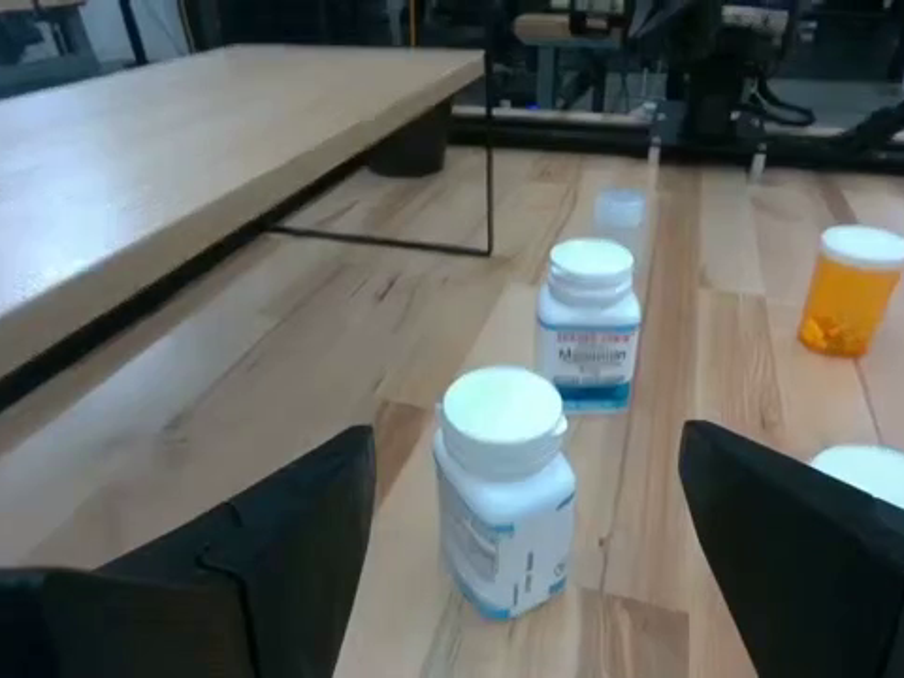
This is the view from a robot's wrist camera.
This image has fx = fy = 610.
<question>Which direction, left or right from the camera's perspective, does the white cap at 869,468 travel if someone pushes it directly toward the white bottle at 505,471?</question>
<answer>Left.</answer>
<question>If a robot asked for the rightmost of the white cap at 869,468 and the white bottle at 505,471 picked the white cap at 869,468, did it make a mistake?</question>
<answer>No.</answer>
